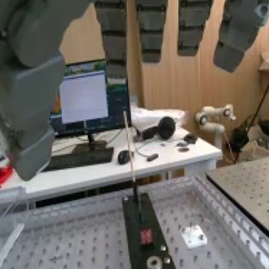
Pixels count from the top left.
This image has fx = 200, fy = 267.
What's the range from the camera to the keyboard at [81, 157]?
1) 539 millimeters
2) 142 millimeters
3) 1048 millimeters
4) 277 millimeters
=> 3
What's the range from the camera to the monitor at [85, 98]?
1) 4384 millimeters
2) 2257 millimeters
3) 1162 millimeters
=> 3
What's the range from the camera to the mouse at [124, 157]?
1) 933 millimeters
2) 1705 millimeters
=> 1
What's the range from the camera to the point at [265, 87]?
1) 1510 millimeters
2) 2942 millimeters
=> 2
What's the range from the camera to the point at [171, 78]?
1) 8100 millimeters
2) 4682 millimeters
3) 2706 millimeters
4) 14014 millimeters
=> 3
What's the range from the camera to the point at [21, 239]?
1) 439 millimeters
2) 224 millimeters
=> 1
